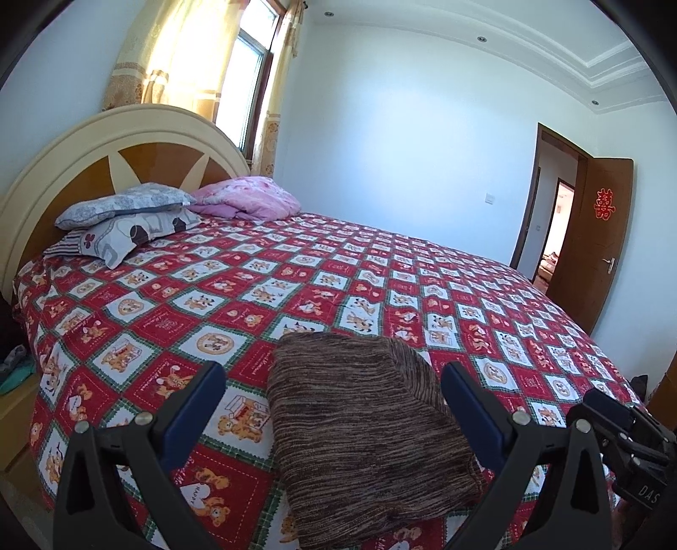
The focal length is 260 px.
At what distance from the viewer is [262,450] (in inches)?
7.94

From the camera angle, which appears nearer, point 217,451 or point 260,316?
point 217,451

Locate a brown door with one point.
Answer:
(593, 241)

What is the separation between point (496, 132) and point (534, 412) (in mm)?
2664

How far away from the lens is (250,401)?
252mm

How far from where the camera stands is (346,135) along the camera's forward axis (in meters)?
2.120

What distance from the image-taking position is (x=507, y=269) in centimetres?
123.6

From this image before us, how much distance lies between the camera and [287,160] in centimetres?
229.1

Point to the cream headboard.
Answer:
[85,144]

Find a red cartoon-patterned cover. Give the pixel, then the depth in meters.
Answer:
(339, 279), 0.611 meters

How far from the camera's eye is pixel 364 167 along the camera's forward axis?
2.203 m

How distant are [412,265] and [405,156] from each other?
1.750 meters

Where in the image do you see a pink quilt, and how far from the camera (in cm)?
(250, 201), 110.9 cm

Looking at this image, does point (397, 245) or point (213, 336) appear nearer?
point (213, 336)

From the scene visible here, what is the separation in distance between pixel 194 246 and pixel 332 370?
2.104 ft

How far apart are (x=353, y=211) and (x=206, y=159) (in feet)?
4.796

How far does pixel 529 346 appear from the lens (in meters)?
0.438

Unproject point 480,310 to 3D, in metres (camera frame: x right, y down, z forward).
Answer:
(0.366, 0.055, 0.559)

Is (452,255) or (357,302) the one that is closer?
(357,302)

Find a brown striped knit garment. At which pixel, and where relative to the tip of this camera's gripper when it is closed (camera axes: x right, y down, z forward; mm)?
(364, 427), offset (28, 83, 64)

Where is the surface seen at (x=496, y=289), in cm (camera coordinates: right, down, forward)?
(61.2, 0.5, 82.0)

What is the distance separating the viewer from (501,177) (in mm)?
1962
